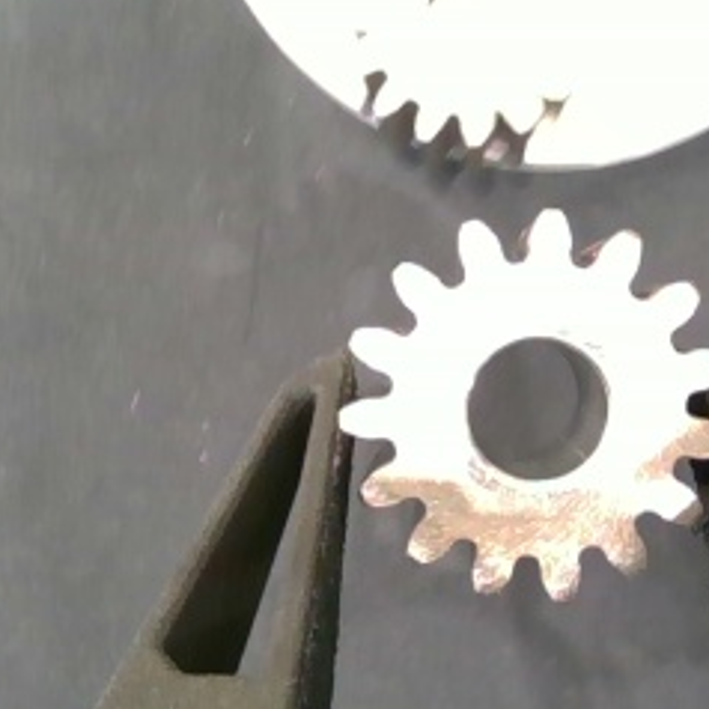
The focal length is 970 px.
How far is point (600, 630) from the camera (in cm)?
19.5
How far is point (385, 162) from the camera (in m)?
0.19
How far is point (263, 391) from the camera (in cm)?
19.4
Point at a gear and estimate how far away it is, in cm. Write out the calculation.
Pixel: (552, 299)
Edges: (405, 265), (638, 512)
Size in pixels = sqrt((638 - 405)^2 + (512 - 265)^2) = 340 px
Physical size ≈ 3.6 cm
Distance = focal length * physical size / size in pixels = 970 * 3.6 / 340 = 10.3 cm
